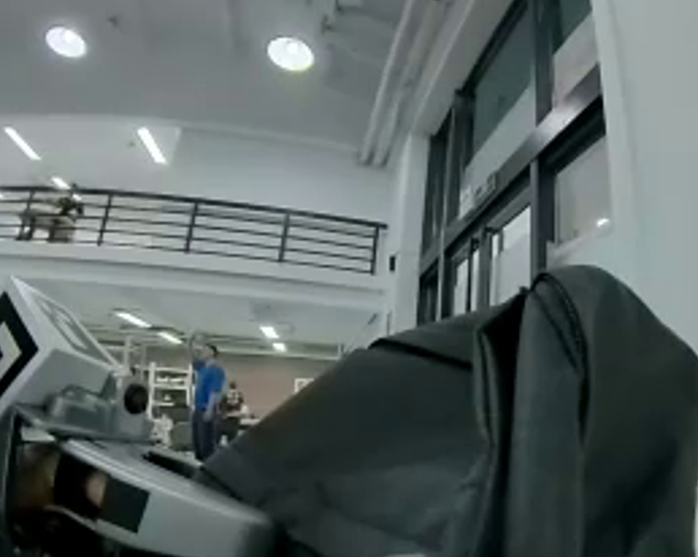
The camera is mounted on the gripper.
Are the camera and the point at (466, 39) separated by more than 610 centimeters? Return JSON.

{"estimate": false}

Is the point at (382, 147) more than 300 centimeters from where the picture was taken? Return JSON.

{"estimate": true}

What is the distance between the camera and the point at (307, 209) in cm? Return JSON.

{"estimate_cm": 614}

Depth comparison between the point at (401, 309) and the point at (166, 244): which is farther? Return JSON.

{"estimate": "point at (166, 244)"}

